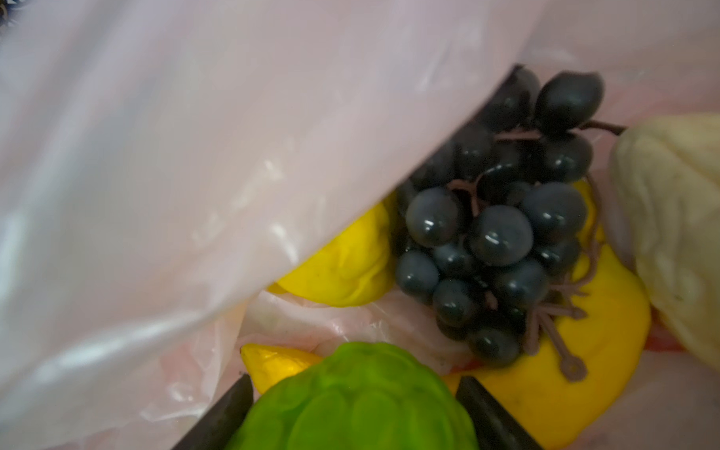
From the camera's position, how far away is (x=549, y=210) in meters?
0.084

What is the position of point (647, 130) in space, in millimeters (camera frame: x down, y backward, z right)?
(-31, -99, 103)

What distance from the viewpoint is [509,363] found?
0.309 feet

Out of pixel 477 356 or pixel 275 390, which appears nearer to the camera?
pixel 275 390

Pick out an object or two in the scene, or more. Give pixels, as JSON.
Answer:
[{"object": "bumpy lime-green ball", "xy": [354, 408]}, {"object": "bag", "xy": [148, 153]}]

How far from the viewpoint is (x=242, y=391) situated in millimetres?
81

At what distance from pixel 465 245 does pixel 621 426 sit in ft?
0.297

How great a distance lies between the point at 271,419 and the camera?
69 millimetres

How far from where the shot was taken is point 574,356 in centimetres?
9.1

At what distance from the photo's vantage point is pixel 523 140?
95mm

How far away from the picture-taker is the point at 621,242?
10.3 cm

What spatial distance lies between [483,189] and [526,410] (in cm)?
7.3

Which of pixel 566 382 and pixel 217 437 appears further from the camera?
pixel 566 382

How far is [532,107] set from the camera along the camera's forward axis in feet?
0.315

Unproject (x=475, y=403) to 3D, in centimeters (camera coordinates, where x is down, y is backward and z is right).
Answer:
(5.0, -7.7, 3.4)

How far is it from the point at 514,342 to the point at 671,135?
8.5 centimetres

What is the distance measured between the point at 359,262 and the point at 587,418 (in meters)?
0.093

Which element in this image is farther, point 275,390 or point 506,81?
point 506,81
